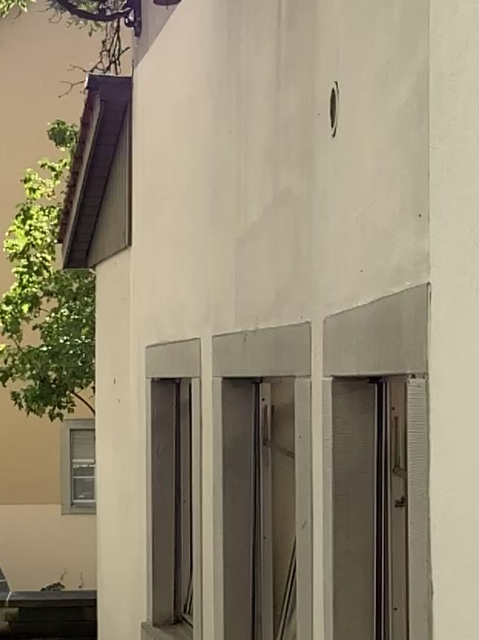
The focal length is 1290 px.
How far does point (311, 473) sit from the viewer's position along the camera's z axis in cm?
333

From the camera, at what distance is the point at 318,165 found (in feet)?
11.0

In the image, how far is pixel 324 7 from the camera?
3.29 m

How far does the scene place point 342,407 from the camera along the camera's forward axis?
3282 millimetres

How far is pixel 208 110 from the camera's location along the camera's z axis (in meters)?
4.78

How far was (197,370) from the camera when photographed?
16.1 feet

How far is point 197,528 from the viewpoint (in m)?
4.89

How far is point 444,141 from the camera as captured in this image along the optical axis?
2.00 meters
